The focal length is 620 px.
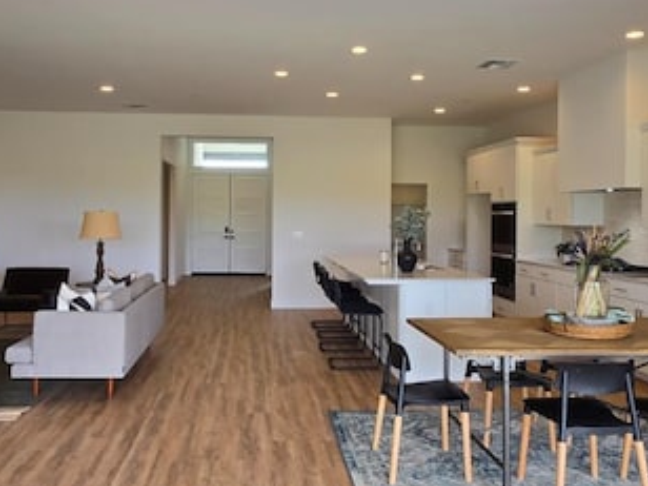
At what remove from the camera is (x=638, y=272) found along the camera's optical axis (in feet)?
19.9

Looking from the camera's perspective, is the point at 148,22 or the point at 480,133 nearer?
the point at 148,22

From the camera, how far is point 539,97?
783 centimetres

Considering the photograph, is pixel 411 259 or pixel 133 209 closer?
pixel 411 259

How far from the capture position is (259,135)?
30.2ft

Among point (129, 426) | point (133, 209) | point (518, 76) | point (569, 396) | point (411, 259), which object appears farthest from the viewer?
point (133, 209)

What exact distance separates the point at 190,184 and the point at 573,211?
8.22 meters

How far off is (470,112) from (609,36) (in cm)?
388

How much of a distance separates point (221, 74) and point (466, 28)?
2.67 meters

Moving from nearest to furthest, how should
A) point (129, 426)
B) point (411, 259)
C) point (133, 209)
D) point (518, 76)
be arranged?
1. point (129, 426)
2. point (411, 259)
3. point (518, 76)
4. point (133, 209)

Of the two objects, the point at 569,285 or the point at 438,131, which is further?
the point at 438,131

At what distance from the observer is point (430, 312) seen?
521 centimetres

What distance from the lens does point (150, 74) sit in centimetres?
637

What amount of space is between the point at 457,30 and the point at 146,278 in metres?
3.62

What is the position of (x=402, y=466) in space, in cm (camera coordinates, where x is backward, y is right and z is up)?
(-352, 42, -122)

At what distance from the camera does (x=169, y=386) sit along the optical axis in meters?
5.08

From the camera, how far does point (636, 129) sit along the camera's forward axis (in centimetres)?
571

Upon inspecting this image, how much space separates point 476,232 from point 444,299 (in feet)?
15.6

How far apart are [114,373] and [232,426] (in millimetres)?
1094

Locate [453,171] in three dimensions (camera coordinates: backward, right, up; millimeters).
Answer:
(-10545, 2146, 1221)

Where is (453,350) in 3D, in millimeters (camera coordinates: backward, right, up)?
(-3019, 605, -502)

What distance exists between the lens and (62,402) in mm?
4591

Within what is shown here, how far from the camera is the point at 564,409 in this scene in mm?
2926
